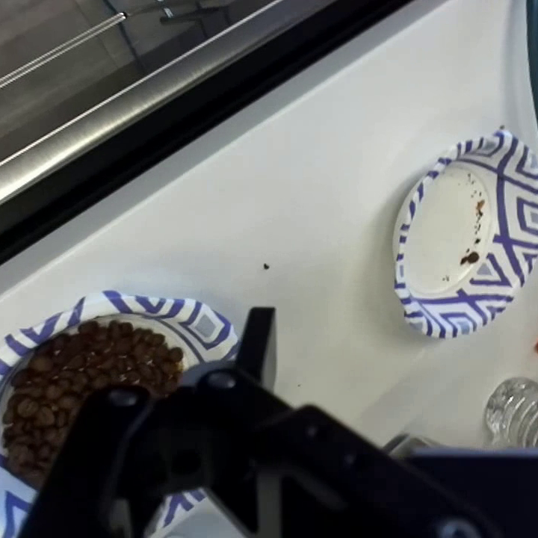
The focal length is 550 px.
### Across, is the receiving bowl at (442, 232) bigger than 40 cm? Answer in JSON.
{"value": false}

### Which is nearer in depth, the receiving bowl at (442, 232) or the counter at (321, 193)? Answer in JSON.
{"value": "counter"}

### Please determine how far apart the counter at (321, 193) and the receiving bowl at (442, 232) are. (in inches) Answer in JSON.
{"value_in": 4.3}

